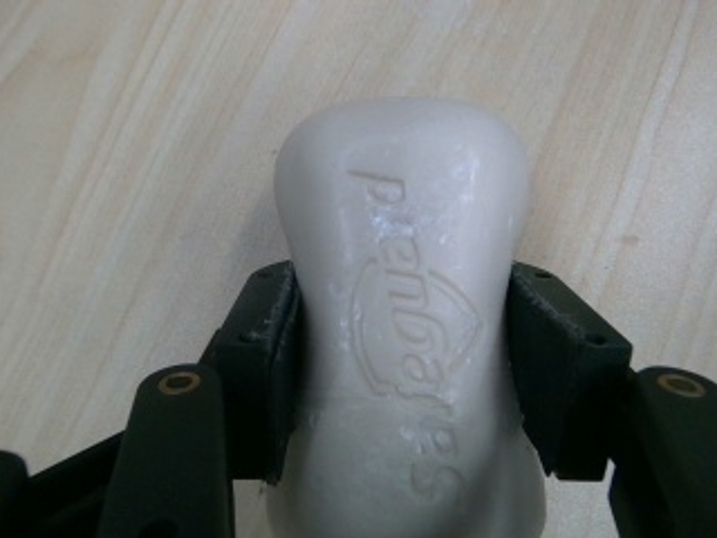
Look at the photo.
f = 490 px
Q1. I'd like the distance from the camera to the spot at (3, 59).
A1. 147 mm

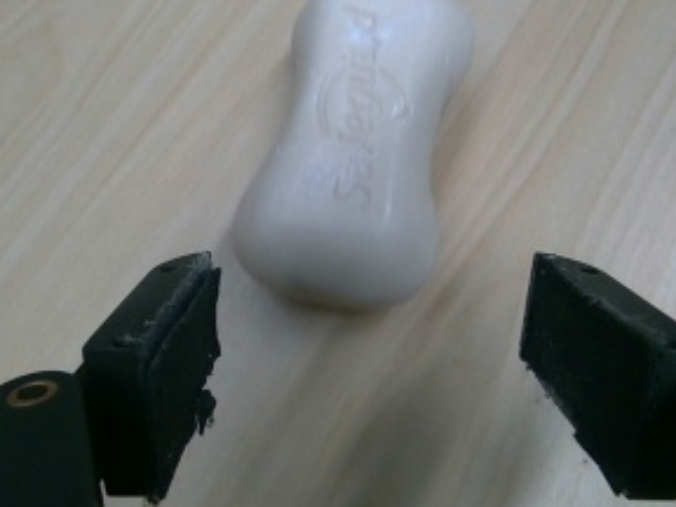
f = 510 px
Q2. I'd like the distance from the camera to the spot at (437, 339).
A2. 137 mm

